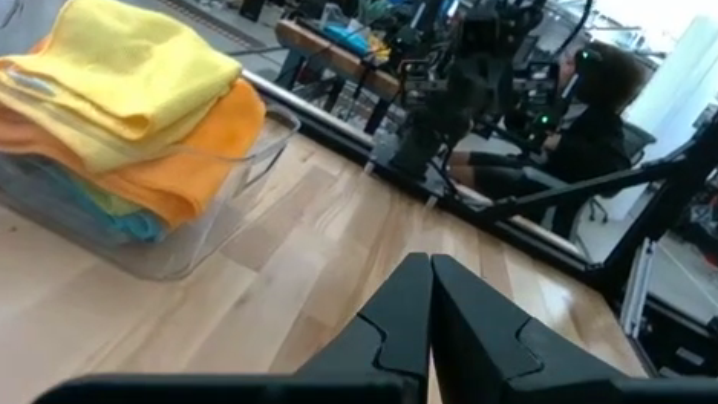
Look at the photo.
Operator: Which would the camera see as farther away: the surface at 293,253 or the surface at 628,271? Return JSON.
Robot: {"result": "surface at 628,271"}
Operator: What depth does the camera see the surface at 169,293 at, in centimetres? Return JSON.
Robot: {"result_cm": 35.1}
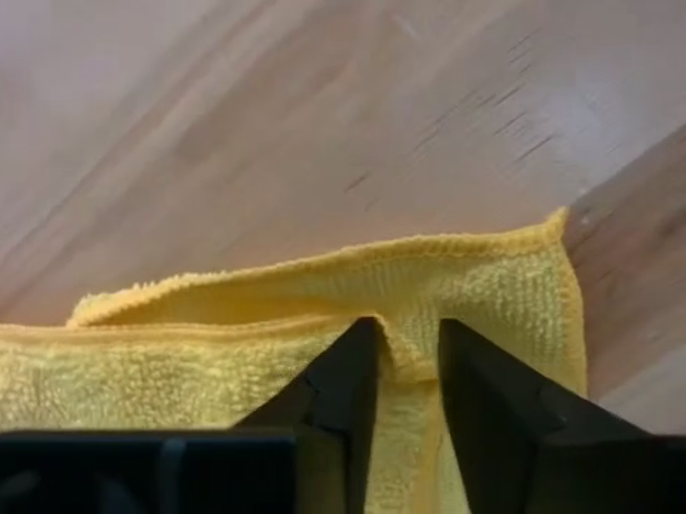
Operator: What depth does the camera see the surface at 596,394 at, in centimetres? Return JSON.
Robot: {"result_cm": 11.3}
